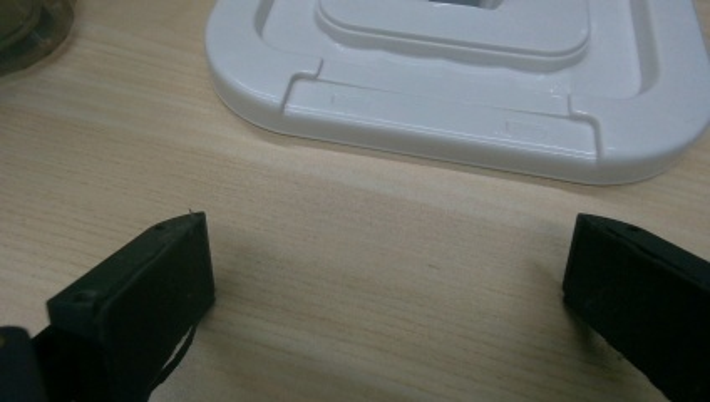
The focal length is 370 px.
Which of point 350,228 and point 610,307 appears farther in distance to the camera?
point 350,228

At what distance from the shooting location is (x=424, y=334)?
94 mm

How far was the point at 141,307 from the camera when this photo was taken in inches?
2.28

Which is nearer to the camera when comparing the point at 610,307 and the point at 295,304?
the point at 610,307

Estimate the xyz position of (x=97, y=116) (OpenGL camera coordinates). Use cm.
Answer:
(-8.9, 2.9, -12.6)

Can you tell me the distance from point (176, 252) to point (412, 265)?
6.1 cm

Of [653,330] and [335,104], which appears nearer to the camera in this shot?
[653,330]

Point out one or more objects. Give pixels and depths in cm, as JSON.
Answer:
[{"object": "white plastic lid", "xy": [468, 76], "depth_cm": 12.7}]

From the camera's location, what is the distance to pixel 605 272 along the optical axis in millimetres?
73

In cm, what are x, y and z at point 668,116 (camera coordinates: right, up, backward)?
(9.4, 2.5, -10.8)

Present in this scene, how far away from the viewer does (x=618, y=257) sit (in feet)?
0.227

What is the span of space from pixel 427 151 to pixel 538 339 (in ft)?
0.199

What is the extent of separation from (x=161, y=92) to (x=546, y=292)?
0.463ft

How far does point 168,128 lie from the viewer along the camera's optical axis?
12.4 centimetres

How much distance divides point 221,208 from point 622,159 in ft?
0.388

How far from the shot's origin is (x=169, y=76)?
13.4cm

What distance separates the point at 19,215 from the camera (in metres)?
0.110

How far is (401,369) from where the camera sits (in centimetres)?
9.0
